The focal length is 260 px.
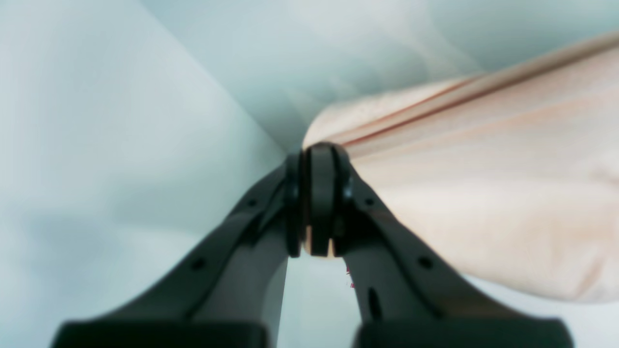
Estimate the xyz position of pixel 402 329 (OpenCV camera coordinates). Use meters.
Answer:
(0.014, 0.025, 0.043)

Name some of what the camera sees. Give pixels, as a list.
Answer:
- T-shirt [483,193]

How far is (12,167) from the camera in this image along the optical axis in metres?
0.287

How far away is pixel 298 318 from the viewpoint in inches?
20.32

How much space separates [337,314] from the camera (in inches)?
19.08

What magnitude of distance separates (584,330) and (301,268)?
44.1cm

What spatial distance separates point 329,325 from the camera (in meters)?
0.482

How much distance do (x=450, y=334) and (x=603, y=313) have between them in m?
0.466

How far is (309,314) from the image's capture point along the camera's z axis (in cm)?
51.0

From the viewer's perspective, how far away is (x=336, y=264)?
529mm

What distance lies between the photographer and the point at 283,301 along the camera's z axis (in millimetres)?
548

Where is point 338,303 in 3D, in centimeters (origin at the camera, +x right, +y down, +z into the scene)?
(4.5, 23.8, 49.3)

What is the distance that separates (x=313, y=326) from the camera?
1.625 ft
